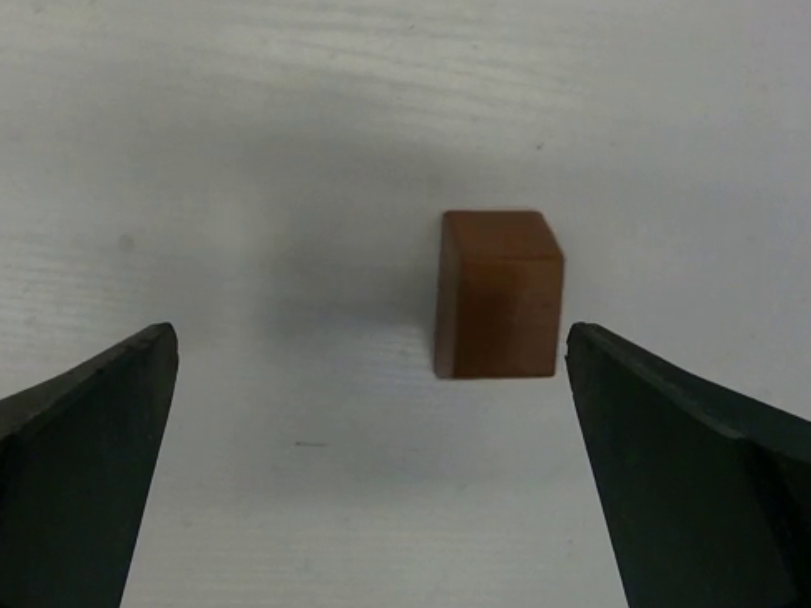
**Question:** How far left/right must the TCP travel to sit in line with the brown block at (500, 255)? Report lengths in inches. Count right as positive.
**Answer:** 1.2

